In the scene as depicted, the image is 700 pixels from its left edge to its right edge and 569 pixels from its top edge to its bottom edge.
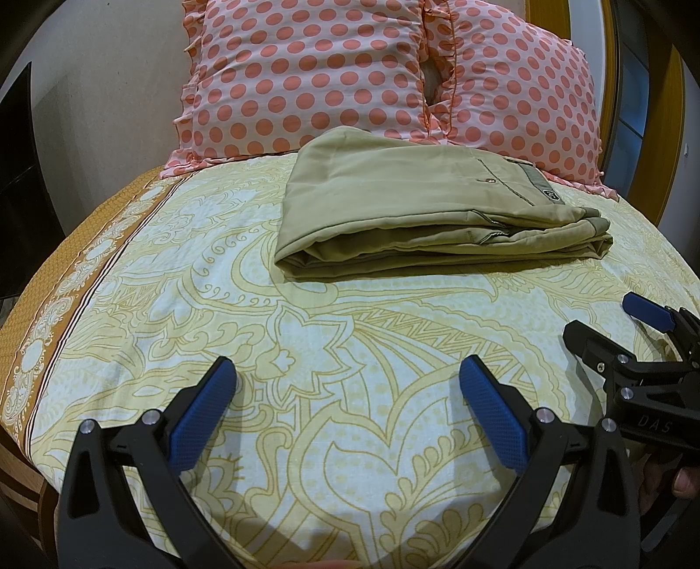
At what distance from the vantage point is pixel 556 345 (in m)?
0.119

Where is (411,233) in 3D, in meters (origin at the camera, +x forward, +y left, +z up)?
(0.156, -0.038, 0.032)

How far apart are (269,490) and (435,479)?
64 mm

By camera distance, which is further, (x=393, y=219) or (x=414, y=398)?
(x=393, y=219)

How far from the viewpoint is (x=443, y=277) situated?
0.531ft

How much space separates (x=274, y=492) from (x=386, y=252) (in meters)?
0.142

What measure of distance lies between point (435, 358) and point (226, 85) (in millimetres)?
472

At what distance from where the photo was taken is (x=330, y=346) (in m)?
0.127

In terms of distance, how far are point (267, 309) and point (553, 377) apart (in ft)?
0.531

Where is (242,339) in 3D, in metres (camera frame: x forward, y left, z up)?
(0.129, 0.055, -0.027)

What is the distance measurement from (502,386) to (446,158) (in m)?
0.284

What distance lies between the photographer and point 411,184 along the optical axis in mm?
217

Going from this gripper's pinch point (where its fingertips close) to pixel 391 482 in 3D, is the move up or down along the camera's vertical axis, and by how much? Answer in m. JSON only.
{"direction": "down", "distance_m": 0.039}

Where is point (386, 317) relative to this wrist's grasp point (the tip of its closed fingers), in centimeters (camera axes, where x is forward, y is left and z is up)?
(0.9, -2.0, 1.9)

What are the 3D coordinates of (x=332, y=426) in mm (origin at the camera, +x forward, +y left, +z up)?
(99, 7, -57)

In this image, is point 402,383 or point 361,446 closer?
point 361,446

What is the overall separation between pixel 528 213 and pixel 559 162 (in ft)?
1.219

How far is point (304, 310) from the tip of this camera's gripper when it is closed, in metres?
0.035

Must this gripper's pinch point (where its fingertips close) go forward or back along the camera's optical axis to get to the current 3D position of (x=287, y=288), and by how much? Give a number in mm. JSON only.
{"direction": "forward", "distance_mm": 25}

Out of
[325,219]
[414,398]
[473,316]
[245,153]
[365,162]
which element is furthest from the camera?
[245,153]

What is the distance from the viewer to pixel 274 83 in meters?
0.317

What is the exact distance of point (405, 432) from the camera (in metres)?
0.096

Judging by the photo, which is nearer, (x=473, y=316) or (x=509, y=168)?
(x=473, y=316)

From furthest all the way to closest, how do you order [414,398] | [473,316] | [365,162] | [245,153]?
[245,153]
[365,162]
[473,316]
[414,398]

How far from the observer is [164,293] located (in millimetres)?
153

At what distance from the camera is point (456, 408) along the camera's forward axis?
0.102 metres

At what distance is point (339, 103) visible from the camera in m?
0.340
